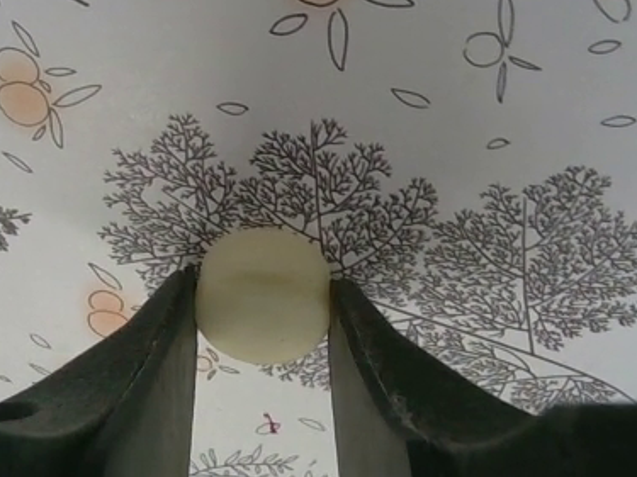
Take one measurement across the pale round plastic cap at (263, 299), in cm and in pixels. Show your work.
Actual span ≈ 3.0 cm
Edge pixels: (263, 228), (263, 365)
Span in pixels = 365 − 228 = 137 px
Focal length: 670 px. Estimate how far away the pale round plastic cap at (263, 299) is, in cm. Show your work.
Depth = focal length × actual span ÷ span in pixels = 670 × 3.0 ÷ 137 = 14.7 cm
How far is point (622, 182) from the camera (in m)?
0.129
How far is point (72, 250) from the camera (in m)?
0.151
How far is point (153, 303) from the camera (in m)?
0.120
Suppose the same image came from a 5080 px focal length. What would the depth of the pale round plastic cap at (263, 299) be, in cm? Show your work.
Depth = focal length × actual span ÷ span in pixels = 5080 × 3.0 ÷ 137 = 111.2 cm
